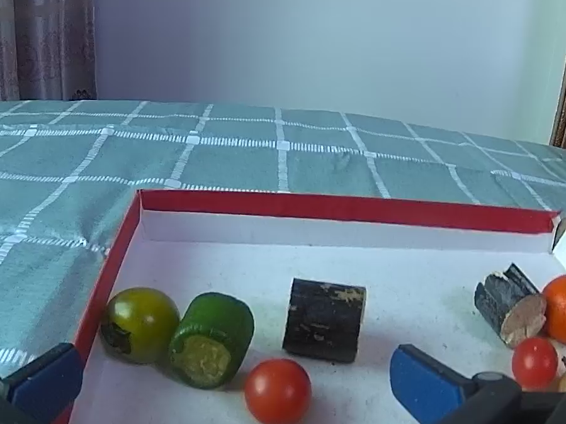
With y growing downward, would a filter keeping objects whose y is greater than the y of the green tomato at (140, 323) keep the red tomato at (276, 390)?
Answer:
yes
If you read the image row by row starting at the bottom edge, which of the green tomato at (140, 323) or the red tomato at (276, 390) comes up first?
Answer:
the red tomato
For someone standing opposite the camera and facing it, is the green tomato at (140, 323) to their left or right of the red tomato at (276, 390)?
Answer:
right
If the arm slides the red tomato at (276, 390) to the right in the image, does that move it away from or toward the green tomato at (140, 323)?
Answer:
away from
